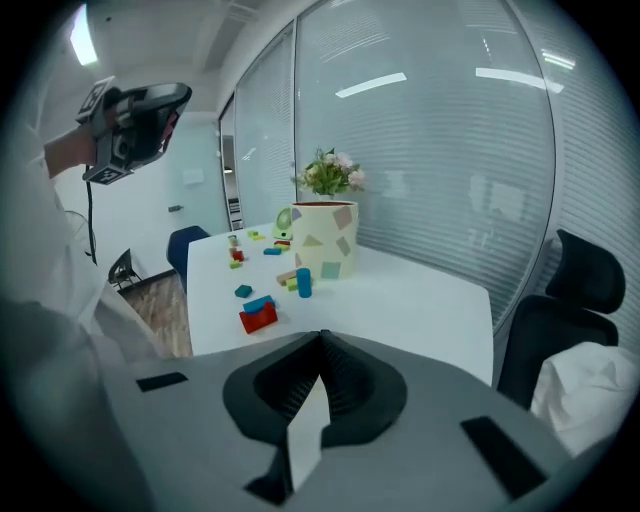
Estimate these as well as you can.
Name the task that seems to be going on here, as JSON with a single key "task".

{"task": "handling colourful blocks on a table with hand-held grippers"}

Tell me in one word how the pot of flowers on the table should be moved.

Carefully

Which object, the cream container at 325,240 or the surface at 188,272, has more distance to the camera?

The surface at 188,272

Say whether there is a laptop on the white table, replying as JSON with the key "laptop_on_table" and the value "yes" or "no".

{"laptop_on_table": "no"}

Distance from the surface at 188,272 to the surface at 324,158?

Approximately 23.9 in

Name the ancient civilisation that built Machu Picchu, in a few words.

The Inca civilisation

